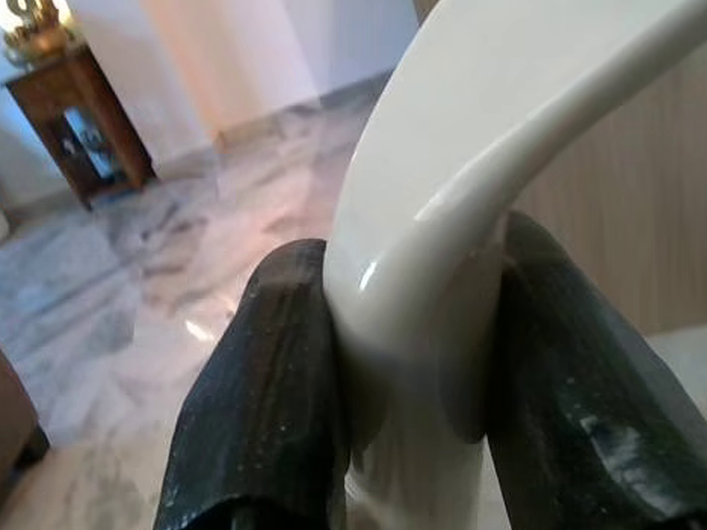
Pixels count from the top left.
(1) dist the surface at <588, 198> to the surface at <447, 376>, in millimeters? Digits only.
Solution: 971
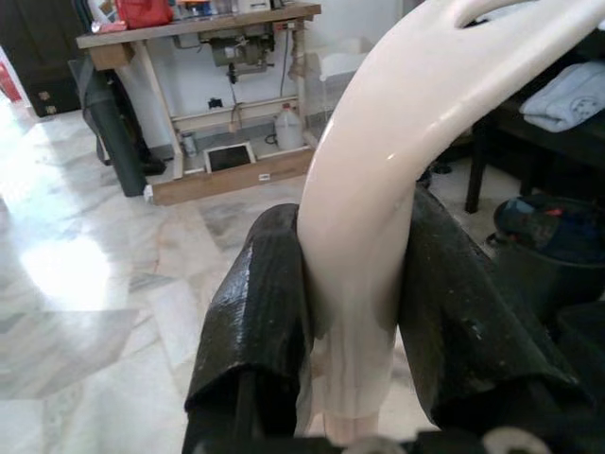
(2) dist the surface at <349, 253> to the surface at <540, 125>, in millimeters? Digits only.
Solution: 1206
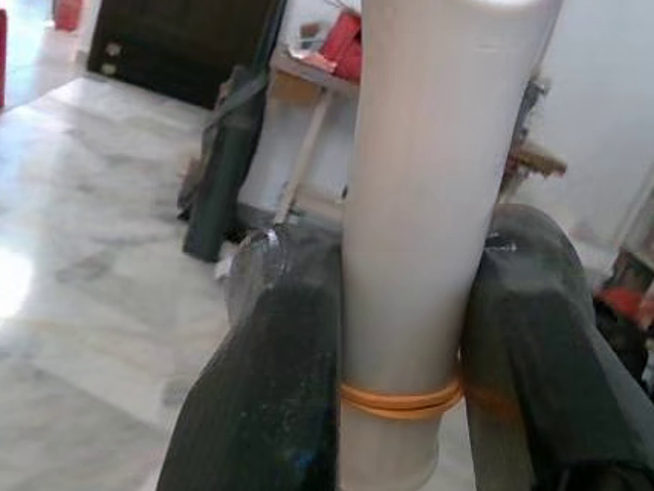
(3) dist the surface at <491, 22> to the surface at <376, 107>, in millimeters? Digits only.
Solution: 17
